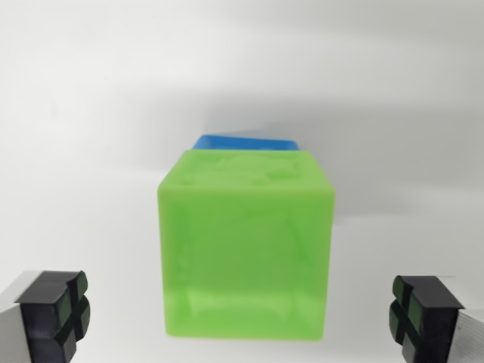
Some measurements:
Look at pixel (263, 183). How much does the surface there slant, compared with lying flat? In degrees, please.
~89 degrees.

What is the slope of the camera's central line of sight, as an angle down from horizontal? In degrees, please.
~73 degrees.

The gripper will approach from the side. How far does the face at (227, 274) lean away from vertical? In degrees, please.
~87 degrees.

